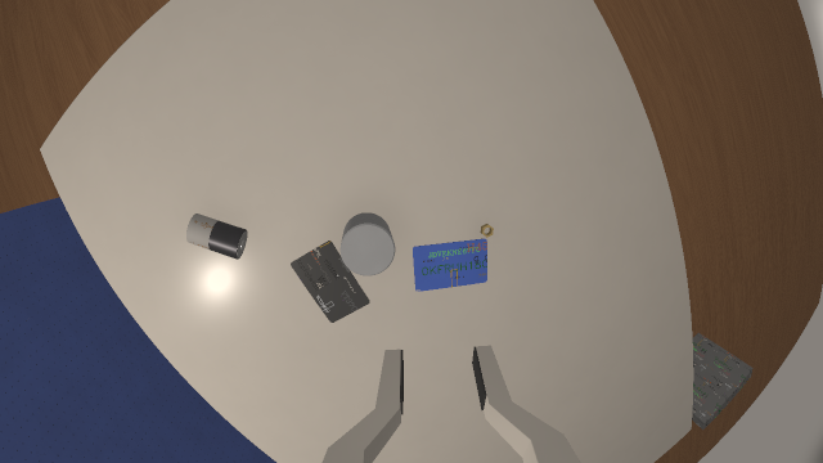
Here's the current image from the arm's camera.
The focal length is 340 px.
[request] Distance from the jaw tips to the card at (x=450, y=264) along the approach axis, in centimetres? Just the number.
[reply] 23.7
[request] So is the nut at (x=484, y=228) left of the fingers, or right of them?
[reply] right
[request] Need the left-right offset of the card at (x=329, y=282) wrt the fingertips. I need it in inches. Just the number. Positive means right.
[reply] -3.9
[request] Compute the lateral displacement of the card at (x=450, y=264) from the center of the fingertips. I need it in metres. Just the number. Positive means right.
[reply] +0.036
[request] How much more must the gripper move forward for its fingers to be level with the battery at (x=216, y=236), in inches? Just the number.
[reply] 7.2
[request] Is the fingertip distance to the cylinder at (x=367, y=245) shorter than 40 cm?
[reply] yes
